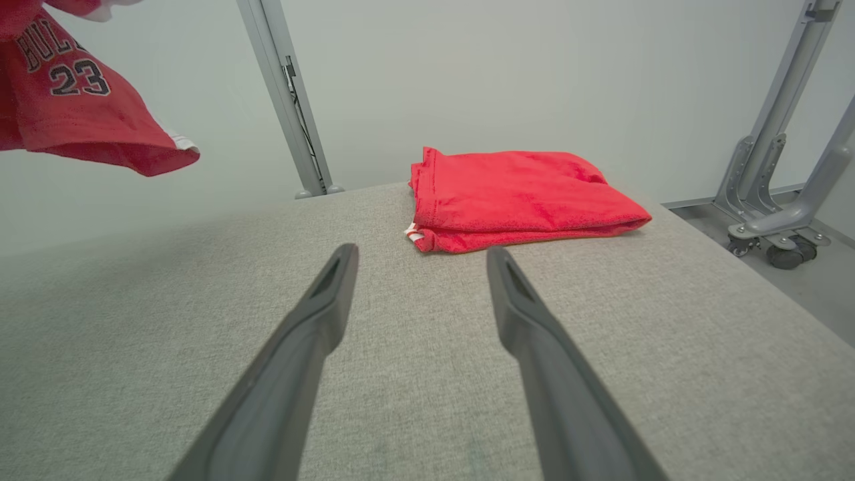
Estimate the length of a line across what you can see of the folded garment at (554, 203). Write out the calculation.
True size ≈ 20.0 cm
Edge pixels: (414, 199), (643, 207)
Size in pixels = √((643 − 414)² + (207 − 199)²) = 229 px
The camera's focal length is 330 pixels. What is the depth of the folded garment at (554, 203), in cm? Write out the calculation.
Distance = focal length × true size / size in pixels = 330 × 20.0 / 229 = 28.8 cm
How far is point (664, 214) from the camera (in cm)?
31.7
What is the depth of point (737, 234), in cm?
65.4
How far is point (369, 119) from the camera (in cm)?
63.0
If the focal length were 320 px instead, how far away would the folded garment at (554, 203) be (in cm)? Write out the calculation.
Distance = focal length × true size / size in pixels = 320 × 20.0 / 229 = 27.9 cm
